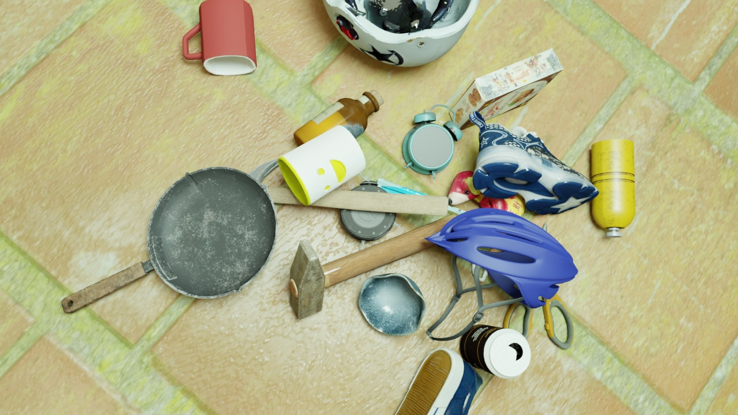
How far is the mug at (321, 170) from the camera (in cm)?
79.3
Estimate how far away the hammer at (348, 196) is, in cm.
83.1
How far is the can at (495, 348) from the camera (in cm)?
81.9
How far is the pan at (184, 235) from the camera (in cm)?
80.6
